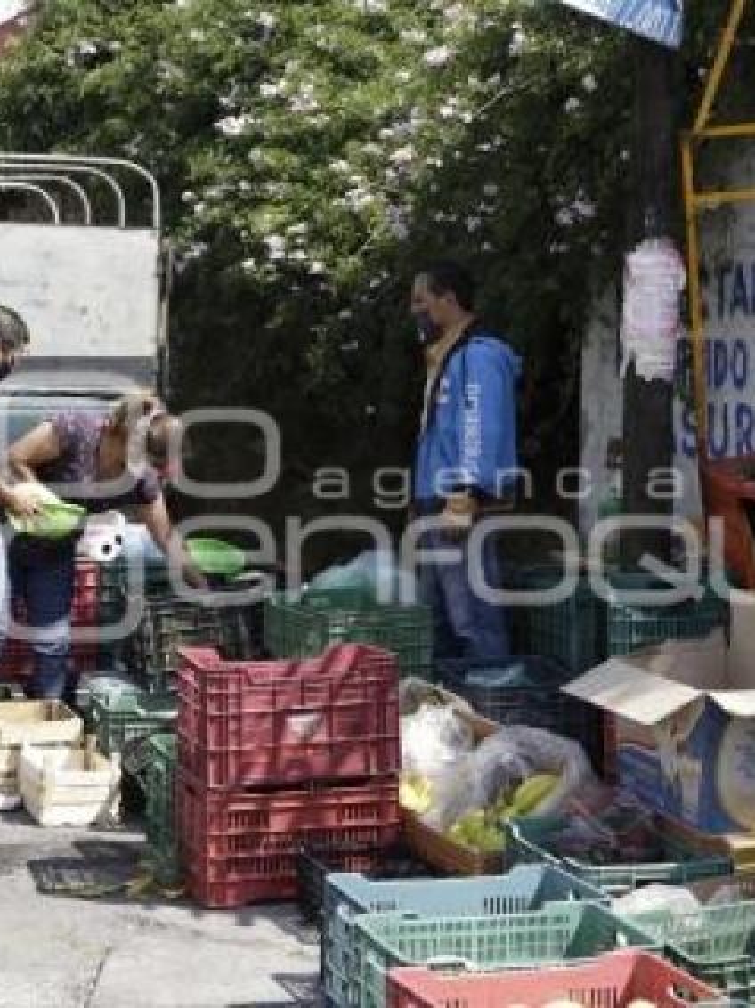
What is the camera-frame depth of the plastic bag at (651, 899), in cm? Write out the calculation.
Edges: (611, 903), (700, 902)
Real size across the view ~ 22.0 cm
Size in the image = sqrt((700 - 611)**2 + (903 - 902)**2) = 89 px
Focal length ~ 1970 px
Depth = focal length * real size / size in the image = 1970 * 22.0 / 89 = 487.0 cm
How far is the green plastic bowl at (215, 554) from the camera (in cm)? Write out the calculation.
Edges: (185, 553), (246, 557)
Real size across the view ~ 27.7 cm
Size in the image = sqrt((246 - 185)**2 + (557 - 553)**2) = 61 px
Depth = focal length * real size / size in the image = 1970 * 27.7 / 61 = 894.6 cm
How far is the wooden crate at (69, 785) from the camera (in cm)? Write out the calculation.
Edges: (17, 786), (120, 786)
Real size across the view ~ 38.3 cm
Size in the image = 120 - 17 = 103 px
Depth = focal length * real size / size in the image = 1970 * 38.3 / 103 = 732.5 cm
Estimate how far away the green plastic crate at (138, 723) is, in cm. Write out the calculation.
Edges: (91, 725), (175, 725)
Real size across the view ~ 32.2 cm
Size in the image = 175 - 91 = 84 px
Depth = focal length * real size / size in the image = 1970 * 32.2 / 84 = 755.2 cm
